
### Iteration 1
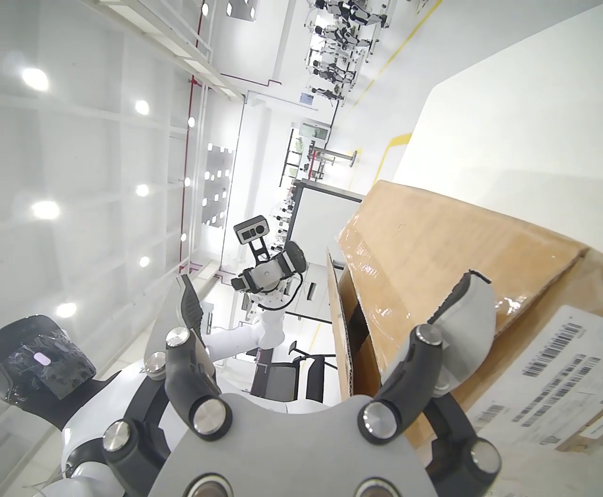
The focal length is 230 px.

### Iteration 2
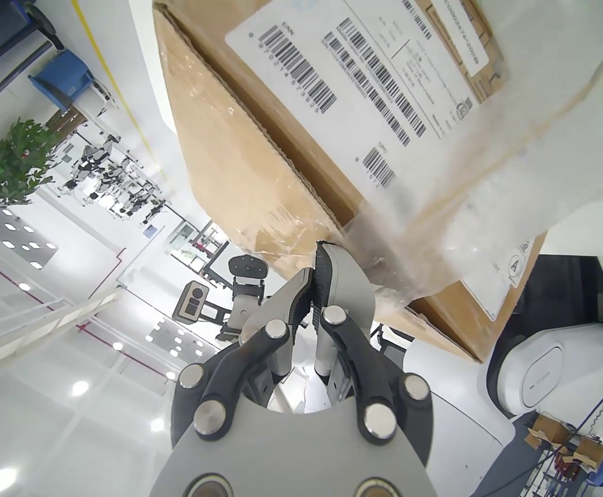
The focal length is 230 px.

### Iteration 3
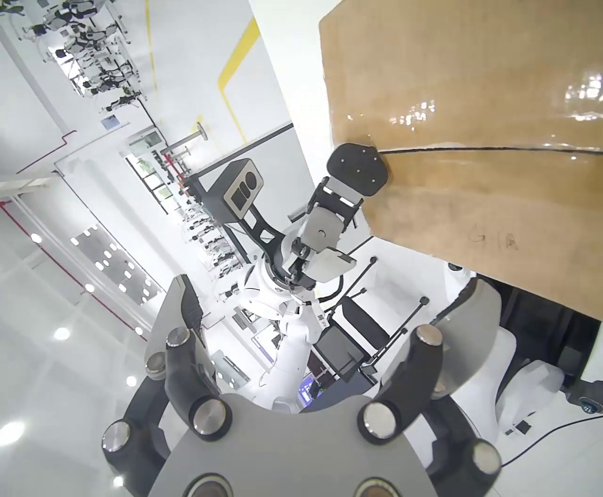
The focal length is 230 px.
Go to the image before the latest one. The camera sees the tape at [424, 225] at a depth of 107 millimeters.

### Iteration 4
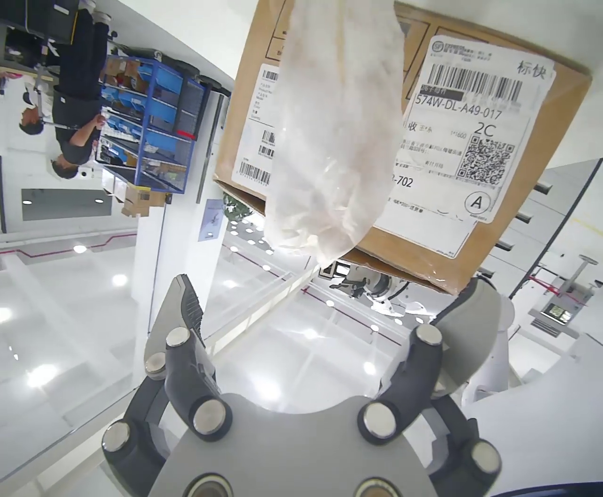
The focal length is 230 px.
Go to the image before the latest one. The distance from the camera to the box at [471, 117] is 140 millimeters.
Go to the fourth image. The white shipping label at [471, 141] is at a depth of 140 millimeters.
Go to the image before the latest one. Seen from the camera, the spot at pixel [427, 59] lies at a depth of 140 millimeters.
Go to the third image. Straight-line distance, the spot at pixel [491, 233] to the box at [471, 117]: 94 millimeters.
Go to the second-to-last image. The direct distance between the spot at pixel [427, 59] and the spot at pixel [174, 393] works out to 222 millimeters.
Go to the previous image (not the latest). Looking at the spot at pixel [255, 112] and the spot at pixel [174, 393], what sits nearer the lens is the spot at pixel [174, 393].
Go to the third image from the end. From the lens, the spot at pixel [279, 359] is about 80 millimeters away.
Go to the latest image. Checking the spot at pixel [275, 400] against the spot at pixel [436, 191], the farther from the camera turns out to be the spot at pixel [275, 400].
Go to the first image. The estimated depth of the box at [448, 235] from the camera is 145 millimeters.
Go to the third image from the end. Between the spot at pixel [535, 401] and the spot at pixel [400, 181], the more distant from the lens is the spot at pixel [535, 401].
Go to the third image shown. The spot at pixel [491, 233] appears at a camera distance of 180 millimeters.
